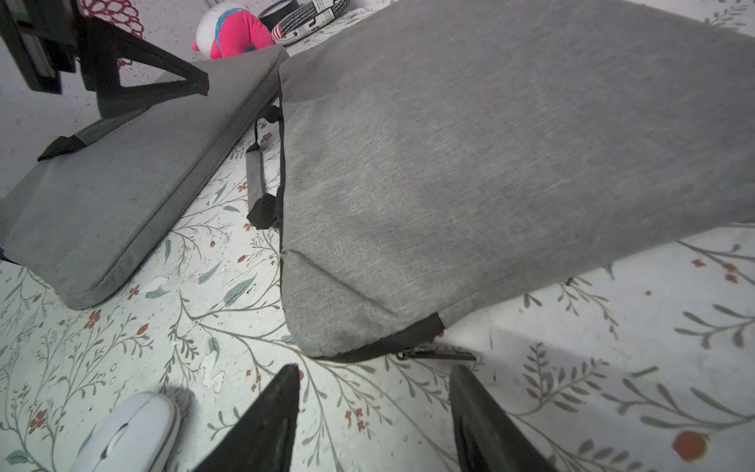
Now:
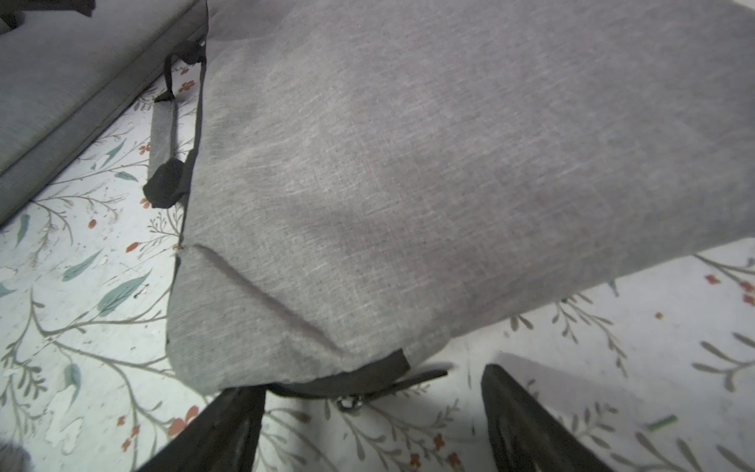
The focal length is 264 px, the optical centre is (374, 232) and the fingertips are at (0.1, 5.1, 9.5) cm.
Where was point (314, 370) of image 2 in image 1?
[379, 330]
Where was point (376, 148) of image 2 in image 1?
[414, 177]
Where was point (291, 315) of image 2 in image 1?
[361, 293]
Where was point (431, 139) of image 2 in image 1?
[455, 168]
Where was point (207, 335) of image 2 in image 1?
[311, 306]
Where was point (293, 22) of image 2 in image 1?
[346, 83]
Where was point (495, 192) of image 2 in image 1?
[501, 204]
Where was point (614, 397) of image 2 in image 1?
[606, 354]
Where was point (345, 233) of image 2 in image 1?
[395, 238]
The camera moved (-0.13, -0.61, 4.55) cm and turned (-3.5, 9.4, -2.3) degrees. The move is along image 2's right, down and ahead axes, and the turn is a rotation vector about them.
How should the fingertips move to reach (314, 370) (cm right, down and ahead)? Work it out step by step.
Same point in image 1: (379, 330)
Lens distortion: small
Without the rotation = (379, 330) rotated by (3.5, -9.4, 2.3) degrees = (332, 312)
Parallax in y = 312 - 370 = -58 px
Pixels from centre = 312 - 232 = 80 px
Depth = (focal length * move down - pixels from centre * move ahead) / parallax = (264 * (-0.61) - 80 * 4.55) / (-58) = (-161.04 - 364) / (-58) = -525.04 / (-58) = 9.1 cm
Right of the camera: about -2.1 cm
Down from the camera: about 4.4 cm
Offset = (right, down, depth) - fingertips = (-2.1, 4.4, 9.1) - (0.1, 5.1, 9.5) = (-2.2, -0.7, -0.4) cm
Between the fingers? maybe
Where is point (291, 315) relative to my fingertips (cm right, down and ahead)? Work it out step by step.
Same point in image 1: (361, 293)
Lens distortion: small
Without the rotation = (361, 293) rotated by (3.5, -9.4, 2.3) degrees = (315, 276)
Parallax in y = 276 - 315 = -39 px
Pixels from centre = 276 - 232 = 44 px
Depth = (focal length * move down - pixels from centre * move ahead) / parallax = (264 * (-0.61) - 44 * 4.55) / (-39) = (-161.04 - 200.2) / (-39) = -361.24 / (-39) = 9.3 cm
Right of the camera: about -2.9 cm
Down from the camera: about 2.7 cm
Offset = (right, down, depth) - fingertips = (-2.9, 2.7, 9.3) - (0.1, 5.1, 9.5) = (-3.0, -2.4, -0.2) cm
Between the fingers? no
